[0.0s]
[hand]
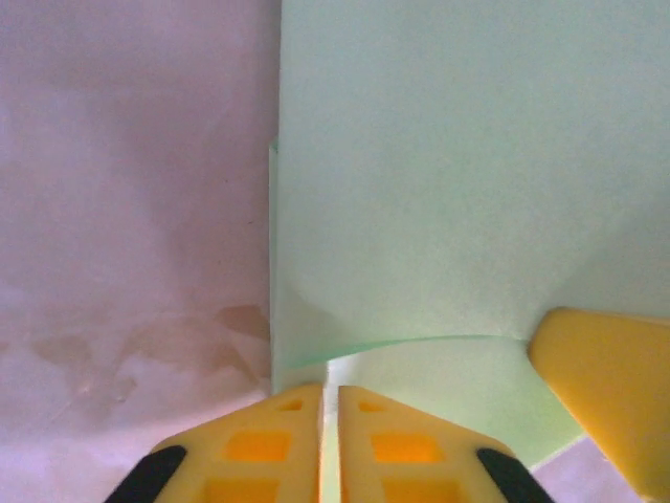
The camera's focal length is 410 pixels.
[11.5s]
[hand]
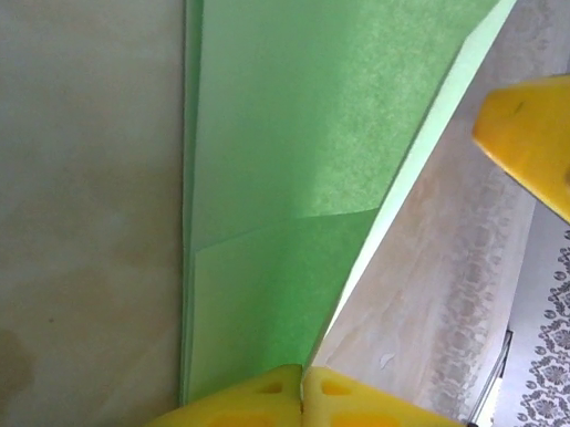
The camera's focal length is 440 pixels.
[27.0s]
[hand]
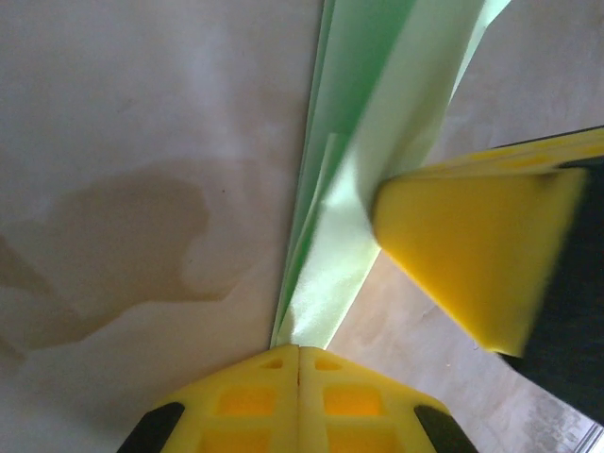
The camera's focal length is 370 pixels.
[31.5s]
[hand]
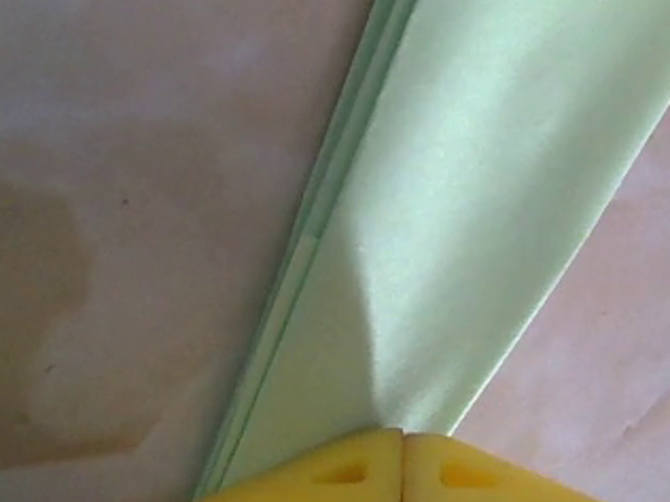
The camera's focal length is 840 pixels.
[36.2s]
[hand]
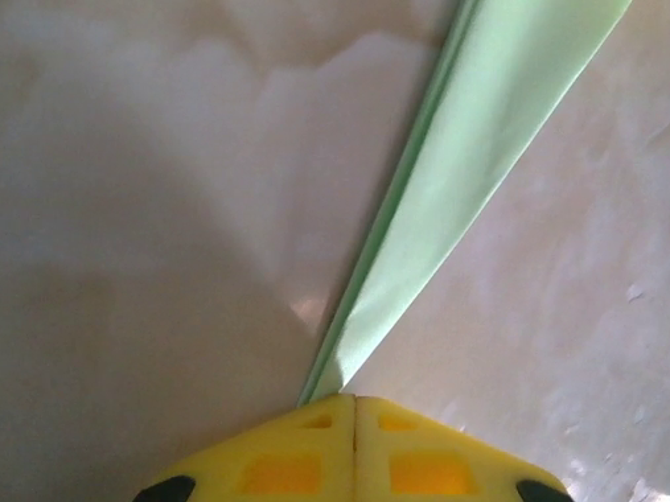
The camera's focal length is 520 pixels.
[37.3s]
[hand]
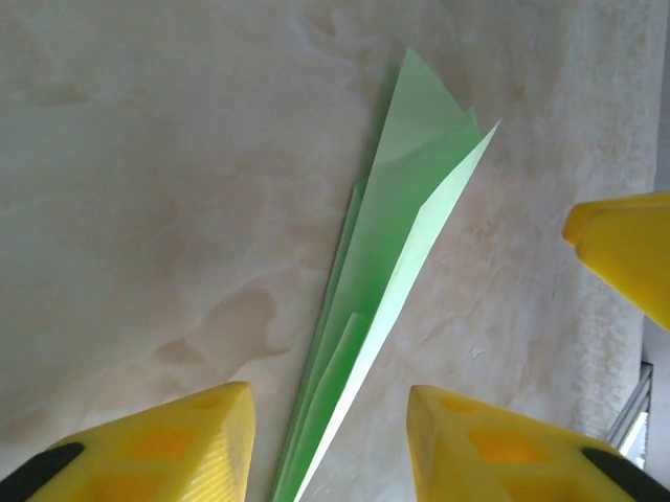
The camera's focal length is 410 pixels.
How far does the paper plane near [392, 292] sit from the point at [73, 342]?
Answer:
116 mm
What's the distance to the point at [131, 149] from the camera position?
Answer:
103 mm
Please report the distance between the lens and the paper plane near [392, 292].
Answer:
174 mm
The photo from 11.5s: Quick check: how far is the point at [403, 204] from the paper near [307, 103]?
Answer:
84 mm
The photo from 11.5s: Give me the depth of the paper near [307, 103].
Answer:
83 mm
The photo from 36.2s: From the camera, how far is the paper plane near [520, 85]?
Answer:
98 mm
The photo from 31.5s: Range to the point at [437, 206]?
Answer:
88 mm
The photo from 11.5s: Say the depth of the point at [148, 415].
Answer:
76 mm
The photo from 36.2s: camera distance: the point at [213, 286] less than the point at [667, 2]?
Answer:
Yes
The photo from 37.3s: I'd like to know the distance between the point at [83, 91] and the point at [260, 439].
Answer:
114 mm
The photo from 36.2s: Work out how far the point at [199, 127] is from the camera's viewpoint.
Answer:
66 mm
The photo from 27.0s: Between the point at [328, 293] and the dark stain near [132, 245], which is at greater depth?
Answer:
The point at [328, 293]
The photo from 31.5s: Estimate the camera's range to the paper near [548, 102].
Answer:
94 mm
